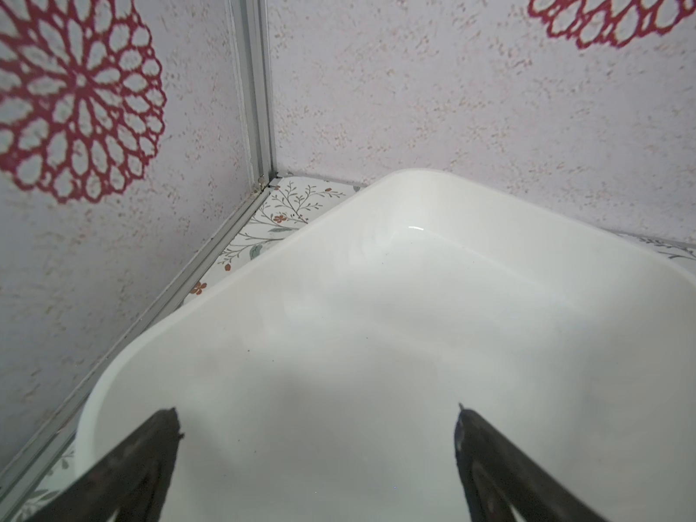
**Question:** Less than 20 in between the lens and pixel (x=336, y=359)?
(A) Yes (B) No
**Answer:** (A)

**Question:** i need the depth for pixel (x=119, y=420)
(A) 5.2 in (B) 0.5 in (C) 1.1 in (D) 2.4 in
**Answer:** (A)

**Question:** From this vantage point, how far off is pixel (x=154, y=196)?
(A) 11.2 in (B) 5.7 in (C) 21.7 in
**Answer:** (A)

